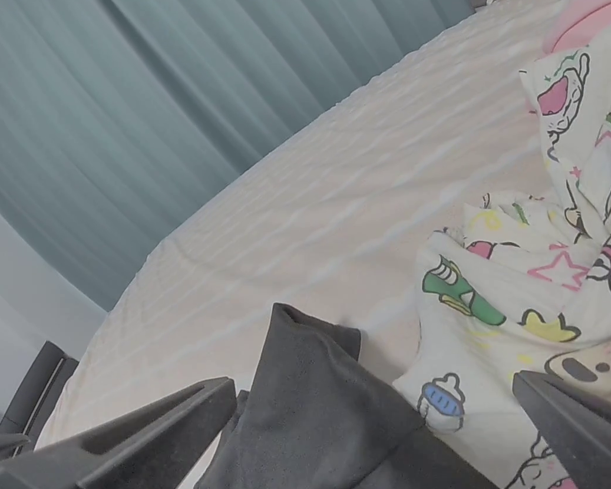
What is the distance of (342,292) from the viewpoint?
0.778 feet

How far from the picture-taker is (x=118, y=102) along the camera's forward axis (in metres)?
1.32

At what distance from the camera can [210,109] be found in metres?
1.31

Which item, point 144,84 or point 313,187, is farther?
point 144,84

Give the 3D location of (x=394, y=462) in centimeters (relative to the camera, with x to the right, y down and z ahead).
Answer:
(3.1, 8.4, 10.0)

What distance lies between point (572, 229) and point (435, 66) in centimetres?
55.5

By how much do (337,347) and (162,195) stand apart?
1689 millimetres

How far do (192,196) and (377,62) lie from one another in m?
1.12

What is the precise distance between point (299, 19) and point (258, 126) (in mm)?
493

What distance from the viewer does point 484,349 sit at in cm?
9.0

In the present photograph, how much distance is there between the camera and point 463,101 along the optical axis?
327 mm

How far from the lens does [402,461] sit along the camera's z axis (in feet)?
0.32

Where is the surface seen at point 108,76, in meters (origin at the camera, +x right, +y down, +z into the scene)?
(-0.981, -0.772, 1.250)

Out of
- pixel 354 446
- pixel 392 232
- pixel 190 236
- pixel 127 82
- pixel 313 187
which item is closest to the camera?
pixel 354 446

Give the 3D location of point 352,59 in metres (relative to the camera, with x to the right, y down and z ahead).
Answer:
(0.171, -0.764, 1.125)

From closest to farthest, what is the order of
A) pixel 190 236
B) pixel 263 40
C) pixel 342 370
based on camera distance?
pixel 342 370
pixel 190 236
pixel 263 40

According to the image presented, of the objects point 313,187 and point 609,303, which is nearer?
point 609,303

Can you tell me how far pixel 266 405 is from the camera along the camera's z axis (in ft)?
0.54

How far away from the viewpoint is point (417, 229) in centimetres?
22.5

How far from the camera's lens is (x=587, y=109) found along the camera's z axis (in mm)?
104

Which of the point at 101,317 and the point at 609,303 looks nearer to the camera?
the point at 609,303

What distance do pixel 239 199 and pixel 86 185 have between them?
4.643 feet

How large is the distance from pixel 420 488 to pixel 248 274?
0.33m
